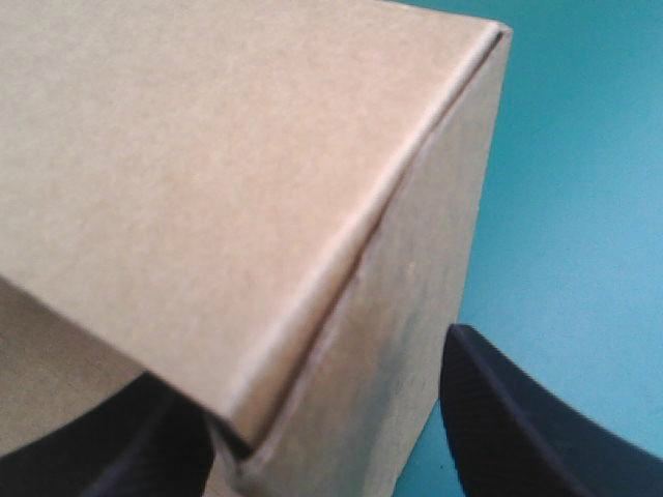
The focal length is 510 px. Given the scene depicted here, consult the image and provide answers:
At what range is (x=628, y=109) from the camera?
0.946 feet

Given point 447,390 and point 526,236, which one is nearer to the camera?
point 447,390

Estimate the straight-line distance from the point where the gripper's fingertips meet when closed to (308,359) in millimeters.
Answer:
45

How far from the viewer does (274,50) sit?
0.105 m

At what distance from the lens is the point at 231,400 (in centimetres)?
6.6

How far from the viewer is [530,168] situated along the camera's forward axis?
28.5 cm

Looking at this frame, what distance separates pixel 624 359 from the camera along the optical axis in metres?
0.235

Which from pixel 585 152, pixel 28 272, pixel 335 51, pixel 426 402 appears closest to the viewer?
pixel 28 272

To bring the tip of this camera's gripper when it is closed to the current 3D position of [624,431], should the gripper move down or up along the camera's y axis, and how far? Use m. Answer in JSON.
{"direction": "down", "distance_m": 0.057}

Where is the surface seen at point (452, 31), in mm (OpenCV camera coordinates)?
(24, -39, 103)

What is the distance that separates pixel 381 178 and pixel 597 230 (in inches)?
8.66

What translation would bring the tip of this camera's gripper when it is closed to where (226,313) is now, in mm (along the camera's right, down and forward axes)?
(-16, -20, -50)

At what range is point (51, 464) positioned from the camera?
65 millimetres

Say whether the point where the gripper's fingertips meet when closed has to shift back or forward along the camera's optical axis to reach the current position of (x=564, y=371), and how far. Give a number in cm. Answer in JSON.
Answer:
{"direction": "forward", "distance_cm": 11.5}

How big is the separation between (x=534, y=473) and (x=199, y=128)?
77 millimetres

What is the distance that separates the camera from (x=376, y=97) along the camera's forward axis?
0.092 meters

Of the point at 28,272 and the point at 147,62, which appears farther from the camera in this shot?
the point at 147,62

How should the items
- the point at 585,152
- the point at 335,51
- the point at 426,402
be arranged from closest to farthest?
the point at 335,51
the point at 426,402
the point at 585,152

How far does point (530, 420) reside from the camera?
8.0 cm

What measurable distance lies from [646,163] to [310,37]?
238mm

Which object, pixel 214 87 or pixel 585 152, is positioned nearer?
pixel 214 87

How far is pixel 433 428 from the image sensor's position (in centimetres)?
23.7

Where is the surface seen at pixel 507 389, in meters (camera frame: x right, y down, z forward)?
(0.031, 0.029, 0.089)

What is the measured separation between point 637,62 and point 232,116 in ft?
0.960

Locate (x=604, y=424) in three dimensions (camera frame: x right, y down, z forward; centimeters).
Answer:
(12.0, 8.7, 22.6)

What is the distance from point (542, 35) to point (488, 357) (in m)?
0.282
